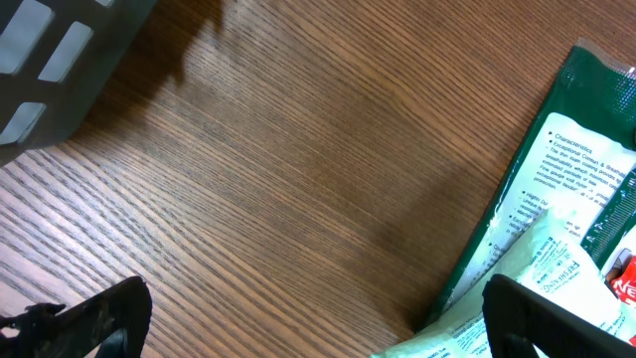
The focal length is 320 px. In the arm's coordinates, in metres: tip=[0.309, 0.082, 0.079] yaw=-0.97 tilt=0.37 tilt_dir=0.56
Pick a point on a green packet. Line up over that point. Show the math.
Green packet: pixel (572, 162)
Spot straight below the gripper: (315, 224)
Gap right in the picture ~ 0.140 m
Gap up in the picture ~ 0.038 m
Picture right, in the arm's axes = (cos(yaw), sin(yaw)) = (cos(-0.97), sin(-0.97)) = (0.565, -0.825)
Picture up, in the arm's axes = (-sin(yaw), cos(yaw)) = (0.825, 0.565)
Move = gap right * picture right + gap up * picture up = 0.140 * (0.565, -0.825) + 0.038 * (0.825, 0.565) = (0.110, -0.094) m
Goal = tip + move = (0.309, 0.082) + (0.110, -0.094) = (0.419, -0.012) m
Length of the move = sqrt(0.110**2 + (-0.094)**2) = 0.145 m
Lined up already (within 0.02 m)? 0.145 >= 0.02, so no
